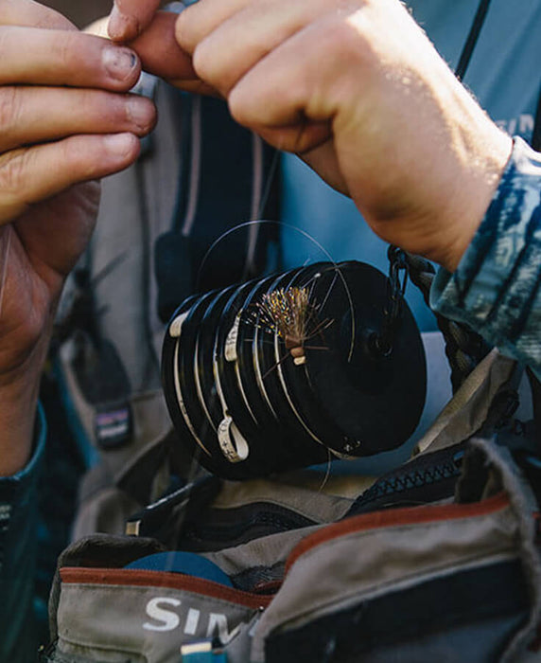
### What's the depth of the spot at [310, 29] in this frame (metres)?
0.348 metres.

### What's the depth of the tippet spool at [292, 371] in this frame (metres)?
0.418 metres.

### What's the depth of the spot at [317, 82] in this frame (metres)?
0.346 metres.

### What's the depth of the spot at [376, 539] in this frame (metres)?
0.335 metres.

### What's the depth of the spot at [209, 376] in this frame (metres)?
0.454 metres.

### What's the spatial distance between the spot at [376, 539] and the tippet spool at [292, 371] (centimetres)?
10.0 centimetres.

